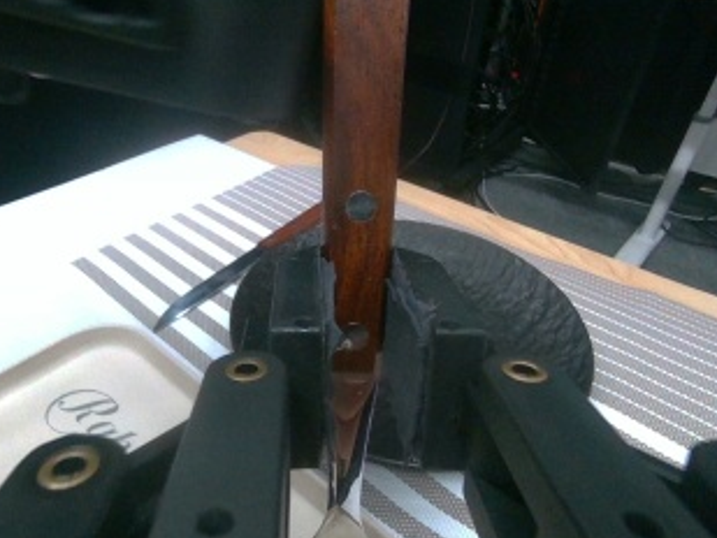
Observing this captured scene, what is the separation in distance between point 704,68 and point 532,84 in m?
0.499

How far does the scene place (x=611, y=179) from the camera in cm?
197.8

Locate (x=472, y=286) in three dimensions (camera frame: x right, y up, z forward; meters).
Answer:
(0.075, -0.012, 0.349)

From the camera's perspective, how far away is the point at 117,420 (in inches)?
9.90

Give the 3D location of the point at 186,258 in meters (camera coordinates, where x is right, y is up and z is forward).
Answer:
(-0.131, 0.008, 0.374)

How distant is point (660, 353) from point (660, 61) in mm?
1721

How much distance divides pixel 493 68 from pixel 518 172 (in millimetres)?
400

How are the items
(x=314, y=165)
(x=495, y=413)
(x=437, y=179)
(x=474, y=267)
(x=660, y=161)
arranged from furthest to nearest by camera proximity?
(x=660, y=161), (x=437, y=179), (x=314, y=165), (x=474, y=267), (x=495, y=413)

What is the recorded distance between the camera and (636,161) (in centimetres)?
191.4

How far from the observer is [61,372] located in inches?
10.76

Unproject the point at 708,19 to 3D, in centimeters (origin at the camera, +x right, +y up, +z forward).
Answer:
(101.6, 73.0, 157.7)

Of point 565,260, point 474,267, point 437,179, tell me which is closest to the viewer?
point 474,267

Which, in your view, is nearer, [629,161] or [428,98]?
[428,98]

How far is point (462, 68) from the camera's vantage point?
1.443m

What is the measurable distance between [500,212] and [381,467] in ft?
5.202

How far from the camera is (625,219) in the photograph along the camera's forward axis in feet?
5.726

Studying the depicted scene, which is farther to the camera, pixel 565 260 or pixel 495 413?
pixel 565 260

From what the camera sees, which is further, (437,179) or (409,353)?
(437,179)

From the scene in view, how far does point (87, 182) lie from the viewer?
46.1 centimetres

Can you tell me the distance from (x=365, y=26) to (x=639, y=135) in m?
2.075

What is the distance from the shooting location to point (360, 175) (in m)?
0.083

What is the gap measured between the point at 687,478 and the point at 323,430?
4.5 cm

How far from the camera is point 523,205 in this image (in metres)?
1.789
